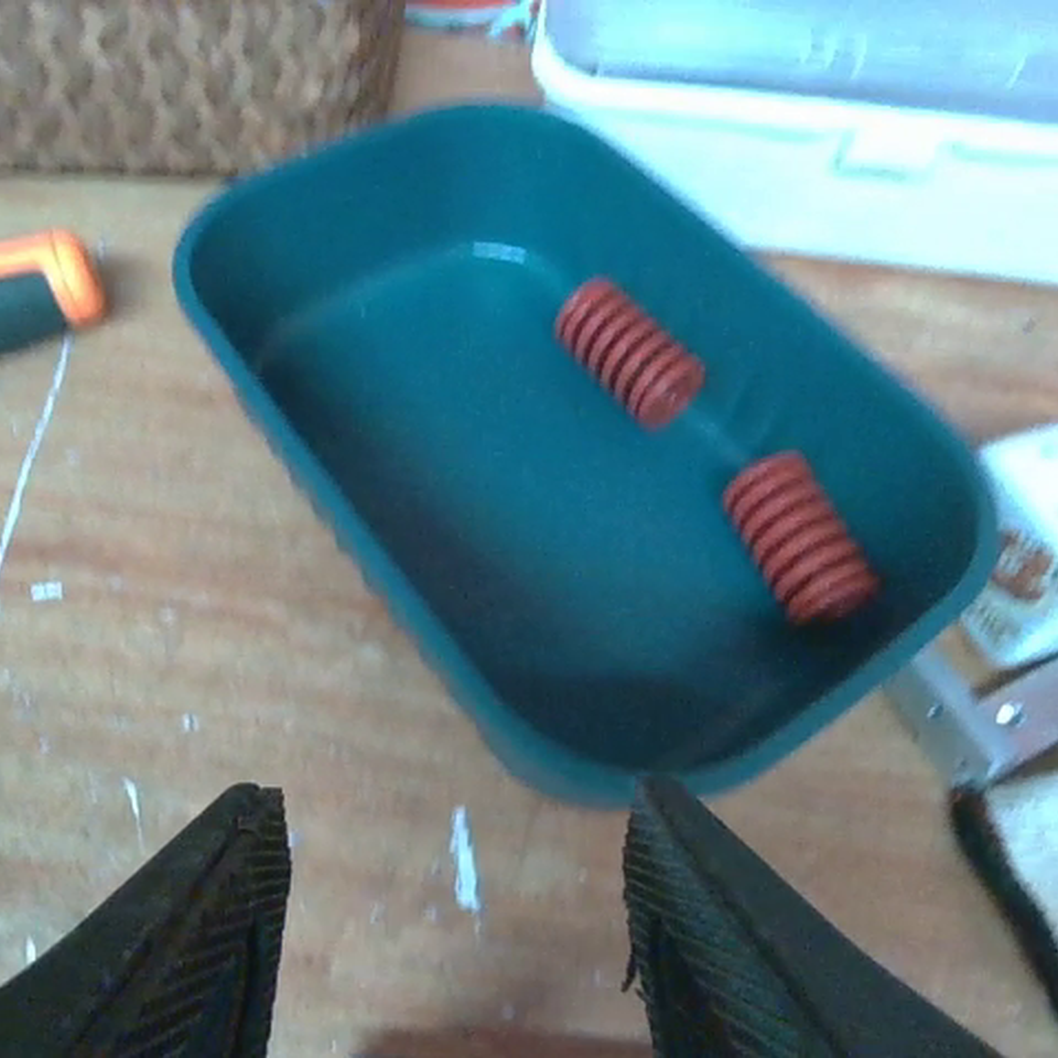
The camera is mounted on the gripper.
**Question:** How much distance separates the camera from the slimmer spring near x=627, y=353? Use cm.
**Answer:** 30.9

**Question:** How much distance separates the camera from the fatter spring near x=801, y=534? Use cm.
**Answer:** 26.8

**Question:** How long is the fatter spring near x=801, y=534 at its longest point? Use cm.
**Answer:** 5.6

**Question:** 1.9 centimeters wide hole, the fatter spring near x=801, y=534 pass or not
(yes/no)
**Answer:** no

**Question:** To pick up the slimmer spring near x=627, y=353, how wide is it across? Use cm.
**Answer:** 2.9

